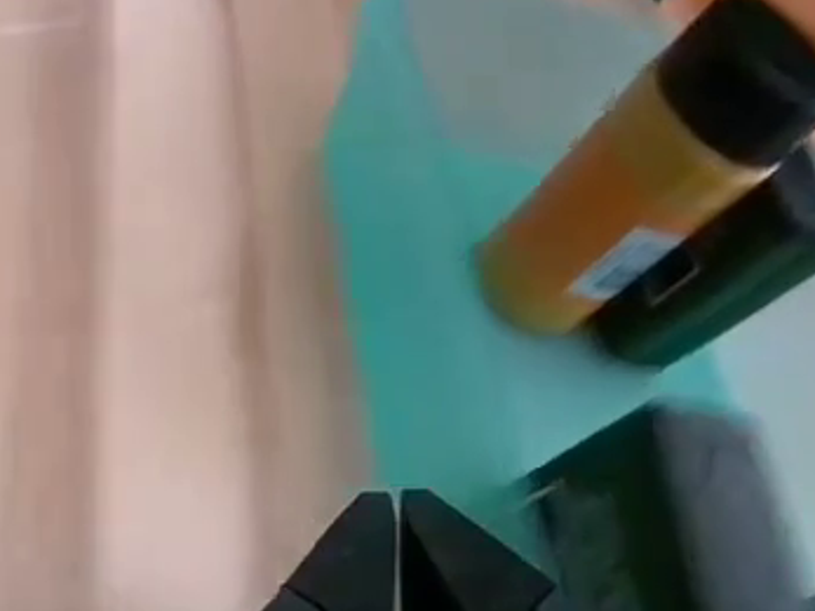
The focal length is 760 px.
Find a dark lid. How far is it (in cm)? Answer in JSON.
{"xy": [750, 81], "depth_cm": 18.9}
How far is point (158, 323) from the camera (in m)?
0.216
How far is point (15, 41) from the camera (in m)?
0.245
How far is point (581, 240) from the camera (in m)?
0.238
